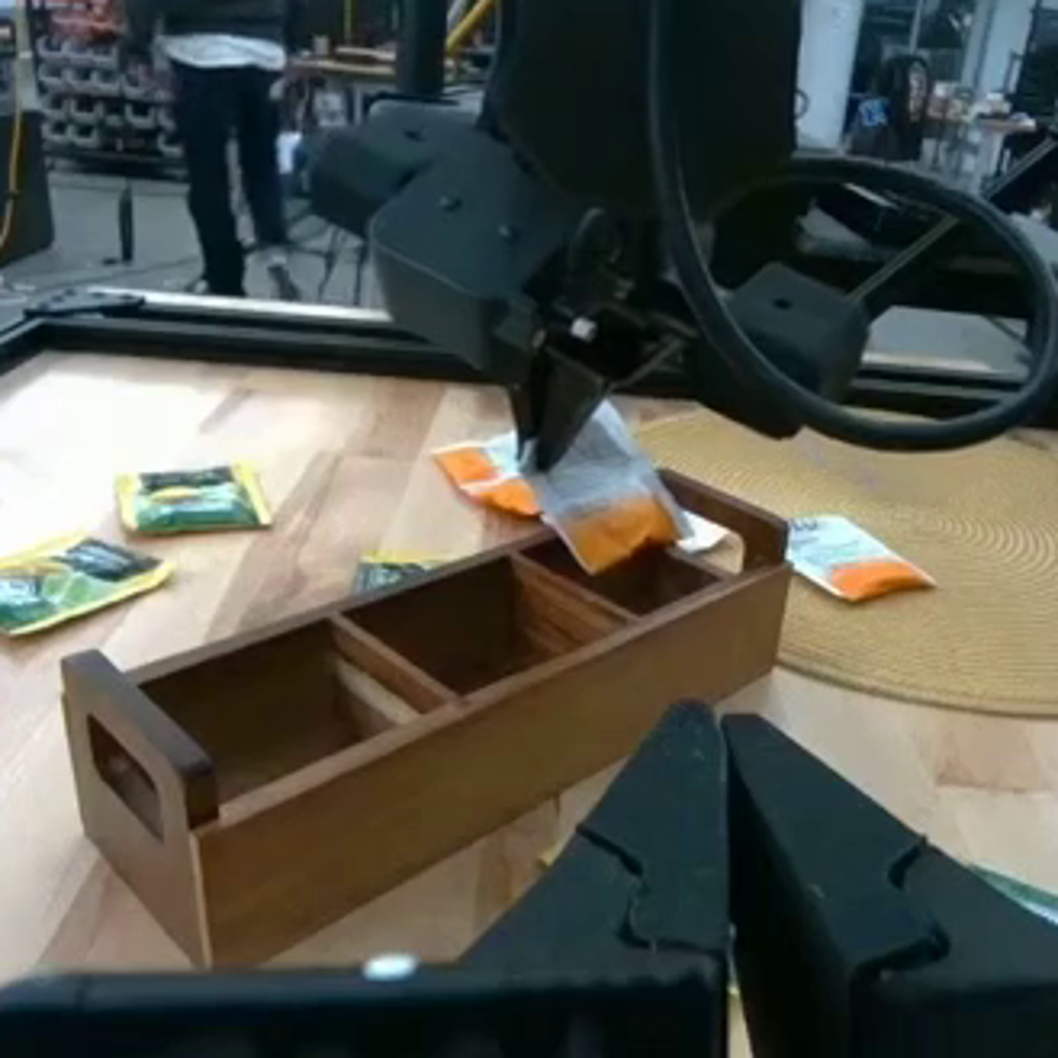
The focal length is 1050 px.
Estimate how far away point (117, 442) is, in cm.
56.8
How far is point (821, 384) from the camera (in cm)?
30.1
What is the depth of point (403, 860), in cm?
29.4
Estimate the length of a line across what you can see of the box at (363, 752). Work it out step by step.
Real size: about 24.5 cm
Edge pixels: (86, 830), (776, 636)
Size in pixels = sqrt((776 - 86)^2 + (830 - 636)^2) = 717 px
